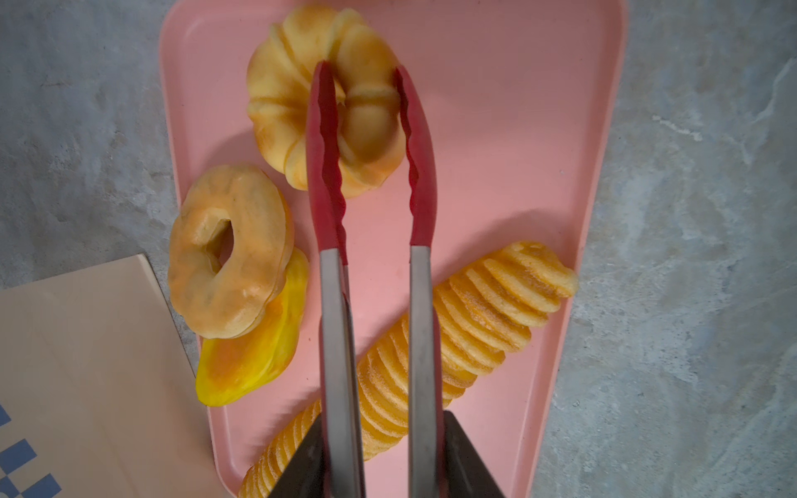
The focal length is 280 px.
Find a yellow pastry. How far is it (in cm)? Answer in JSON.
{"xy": [250, 362], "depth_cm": 18.7}
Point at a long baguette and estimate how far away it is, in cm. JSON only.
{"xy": [487, 310], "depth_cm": 15.8}
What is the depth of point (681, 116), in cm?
14.7
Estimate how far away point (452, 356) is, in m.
0.167
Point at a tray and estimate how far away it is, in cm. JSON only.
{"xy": [496, 129], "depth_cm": 16.2}
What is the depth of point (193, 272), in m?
0.185
